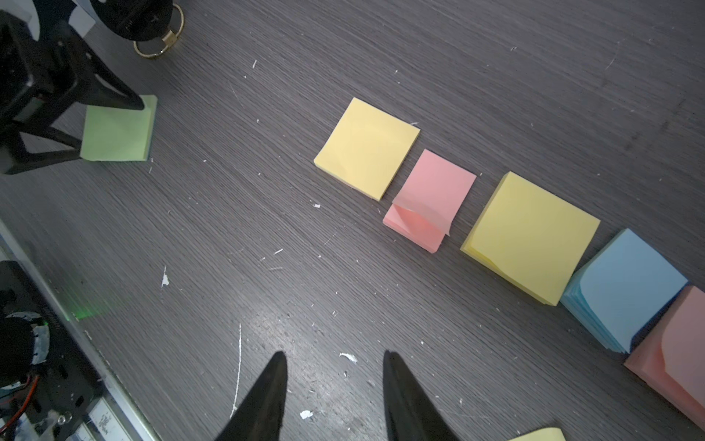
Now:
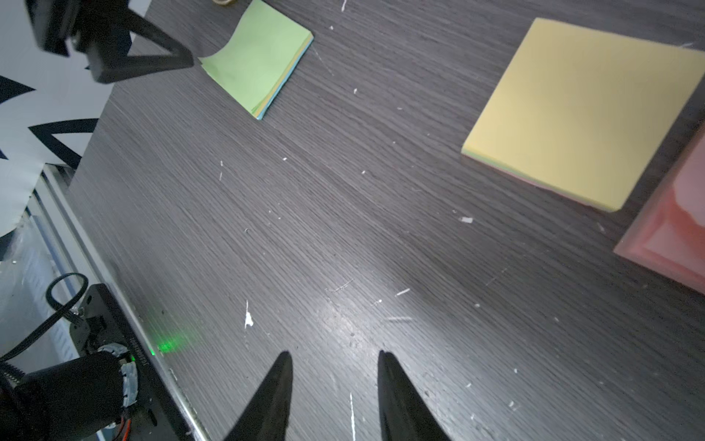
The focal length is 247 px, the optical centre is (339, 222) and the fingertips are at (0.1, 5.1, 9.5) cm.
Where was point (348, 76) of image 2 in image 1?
[253, 110]
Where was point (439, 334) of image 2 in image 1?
[297, 276]
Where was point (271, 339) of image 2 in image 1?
[183, 293]
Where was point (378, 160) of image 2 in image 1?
[269, 166]
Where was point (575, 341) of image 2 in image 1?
[365, 272]
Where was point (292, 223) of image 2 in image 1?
[207, 207]
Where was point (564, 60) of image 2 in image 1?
[364, 122]
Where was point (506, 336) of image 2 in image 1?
[333, 273]
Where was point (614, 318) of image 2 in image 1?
[382, 257]
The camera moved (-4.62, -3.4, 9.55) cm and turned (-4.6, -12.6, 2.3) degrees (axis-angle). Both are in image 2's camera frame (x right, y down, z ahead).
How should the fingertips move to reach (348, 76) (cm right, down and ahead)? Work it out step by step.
Match in image 1: (253, 110)
Lens distortion: small
Corrected for the turn = (253, 110) rotated by (4.6, 12.6, -2.3) degrees = (304, 94)
Parallax in x = 304 - 348 = -44 px
Pixels from centre = 304 - 339 = -35 px
Depth = (focal length × move right - pixels from centre × move ahead) / parallax = (247 × (-4.62) - (-35) × 9.55) / (-44) = (-1141.14 - (-334.25)) / (-44) = -806.89 / (-44) = 18.3 cm
Right of the camera ≈ 0.7 cm
Down from the camera ≈ -10.1 cm
From the fingertips = (right, down, depth) - fingertips = (0.7, -10.1, 18.3) - (0.1, 5.1, 9.5) = (0.6, -15.2, 8.8) cm
Would the fingertips close on that exact spot? no
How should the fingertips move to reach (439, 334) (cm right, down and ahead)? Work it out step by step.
Match in image 1: (297, 276)
Lens distortion: small
Corrected for the turn = (297, 276) rotated by (4.6, 12.6, -2.3) degrees = (354, 255)
Parallax in x = 354 - 439 = -85 px
Pixels from centre = 354 - 339 = 15 px
Depth = (focal length × move right - pixels from centre × move ahead) / parallax = (247 × (-4.62) - 15 × 9.55) / (-85) = (-1141.14 - 143.25) / (-85) = -1284.39 / (-85) = 15.1 cm
Right of the camera ≈ 6.1 cm
Down from the camera ≈ 6.4 cm
From the fingertips = (right, down, depth) - fingertips = (6.1, 6.4, 15.1) - (0.1, 5.1, 9.5) = (6.0, 1.3, 5.6) cm
Would the fingertips close on that exact spot? no
